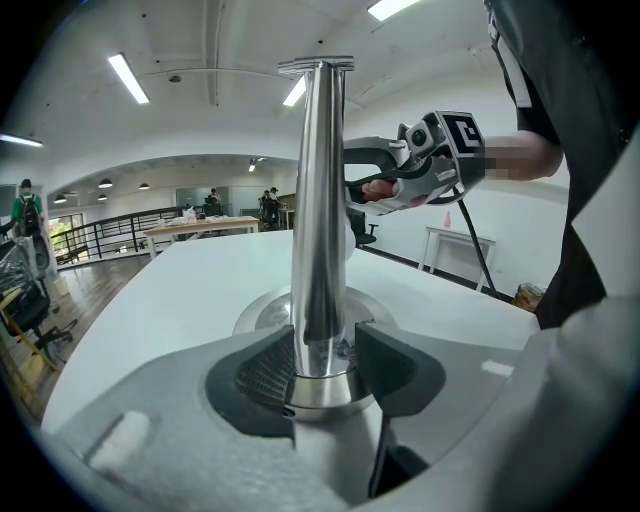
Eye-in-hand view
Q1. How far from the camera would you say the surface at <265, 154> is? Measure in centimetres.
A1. 320.4 cm

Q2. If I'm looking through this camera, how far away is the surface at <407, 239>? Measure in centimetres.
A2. 236.1 cm

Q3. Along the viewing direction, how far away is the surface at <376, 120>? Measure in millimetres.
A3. 2221 mm

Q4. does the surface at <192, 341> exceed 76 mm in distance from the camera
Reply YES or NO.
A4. YES

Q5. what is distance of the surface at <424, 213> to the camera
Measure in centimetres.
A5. 202.7 cm

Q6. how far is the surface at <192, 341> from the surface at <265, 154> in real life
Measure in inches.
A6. 163.1 in

